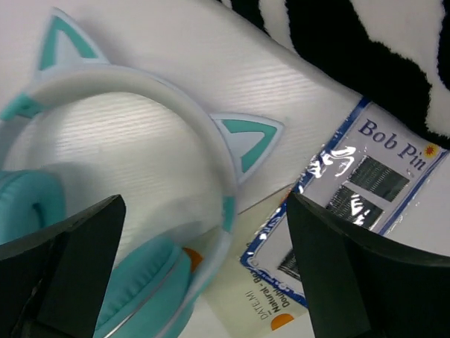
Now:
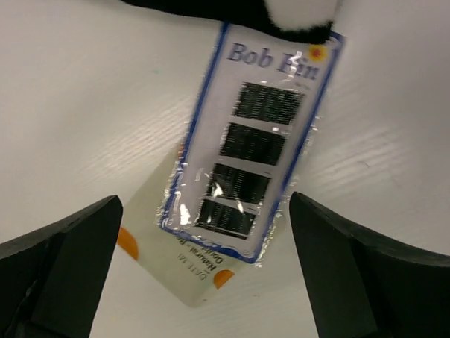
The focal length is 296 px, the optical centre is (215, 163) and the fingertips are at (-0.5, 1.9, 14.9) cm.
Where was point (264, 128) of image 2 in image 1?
[368, 198]
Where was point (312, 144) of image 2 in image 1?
[401, 221]
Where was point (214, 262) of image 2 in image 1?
[280, 305]
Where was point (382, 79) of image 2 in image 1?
out of view
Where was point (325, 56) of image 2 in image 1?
[434, 155]
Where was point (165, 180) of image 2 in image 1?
[261, 220]
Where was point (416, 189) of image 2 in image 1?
out of view
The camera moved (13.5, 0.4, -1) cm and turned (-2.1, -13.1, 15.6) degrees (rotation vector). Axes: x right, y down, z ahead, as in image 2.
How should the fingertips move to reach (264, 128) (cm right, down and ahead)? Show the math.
In image 1: (368, 198)
Lens distortion: small
Without the rotation = (368, 198) rotated by (2.1, 13.1, -15.6) degrees = (469, 132)
Shift in x = 469 - 264 = 205 px
Pixels from centre = 469 - 215 = 254 px
Depth = (focal length × move right - pixels from centre × move ahead) / shift = (296 × 13.5 - 254 × (-1)) / 205 = (3996 - (-254)) / 205 = 4250 / 205 = 20.7 cm
Right of the camera = (x - centre x) × depth / focal length = (264 - 215) × 20.7 / 296 = 3.4 cm
Down from the camera = (y - centre y) × depth / focal length = (128 - 163) × 20.7 / 296 = -2.4 cm
Offset = (right, down, depth) - fingertips = (3.4, -2.4, 20.7) - (-0.5, 1.9, 14.9) = (3.9, -4.3, 5.8) cm
Between the fingers? no
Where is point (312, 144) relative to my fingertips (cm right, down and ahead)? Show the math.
In image 1: (401, 221)
Lens distortion: small
Without the rotation = (401, 221) rotated by (2.1, 13.1, -15.6) degrees = (522, 148)
Shift in x = 522 - 312 = 210 px
Pixels from centre = 522 - 215 = 307 px
Depth = (focal length × move right - pixels from centre × move ahead) / shift = (296 × 13.5 - 307 × (-1)) / 210 = (3996 - (-307)) / 210 = 4303 / 210 = 20.5 cm
Right of the camera = (x - centre x) × depth / focal length = (312 - 215) × 20.5 / 296 = 6.7 cm
Down from the camera = (y - centre y) × depth / focal length = (144 - 163) × 20.5 / 296 = -1.3 cm
Offset = (right, down, depth) - fingertips = (6.7, -1.3, 20.5) - (-0.5, 1.9, 14.9) = (7.2, -3.2, 5.6) cm
Between the fingers? no
